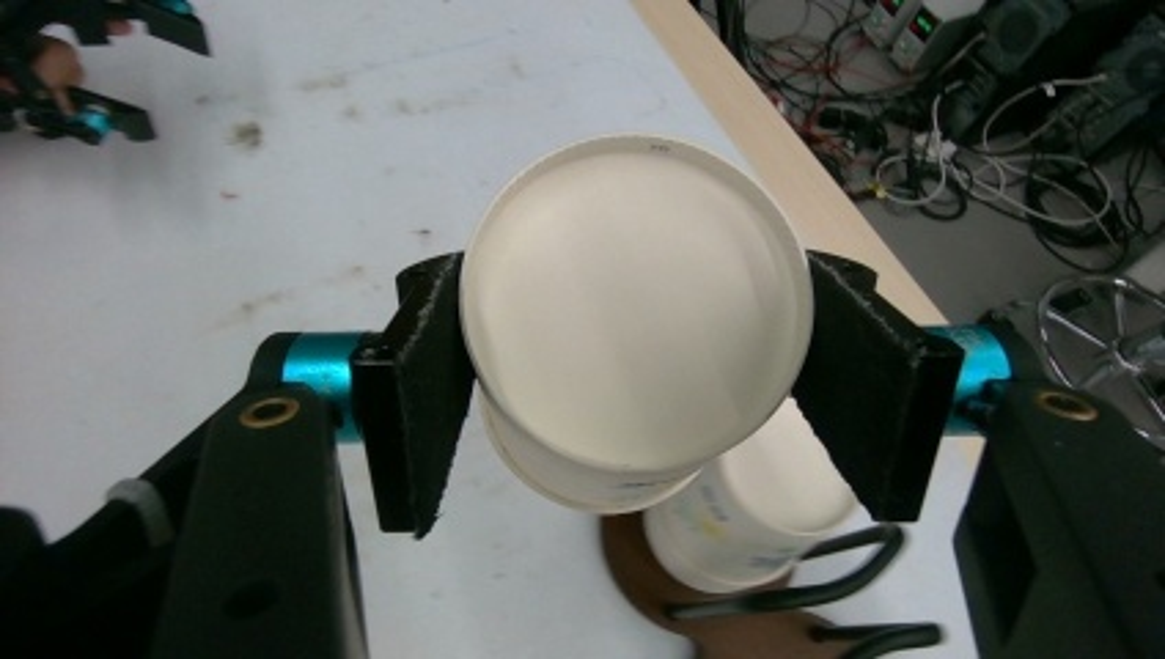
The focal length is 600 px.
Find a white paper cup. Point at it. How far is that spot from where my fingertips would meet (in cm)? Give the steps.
Where the fingertips would meet: pixel (629, 363), depth ≈ 11.2 cm
White paper cup: pixel (636, 295), depth ≈ 9.9 cm
Ahead = object depth - fingertip depth = 9.9 - 11.2 = -1.3 cm
Right of the fingertips ≈ 0.0 cm
Down from the fingertips ≈ -1.2 cm
Straight-line distance = √(ahead² + right² + down²) = √((-1.3)² + 0.0² + (-1.2)²) = 1.8 cm
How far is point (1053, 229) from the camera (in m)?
1.33
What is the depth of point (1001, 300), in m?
1.24
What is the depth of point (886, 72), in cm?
154.9
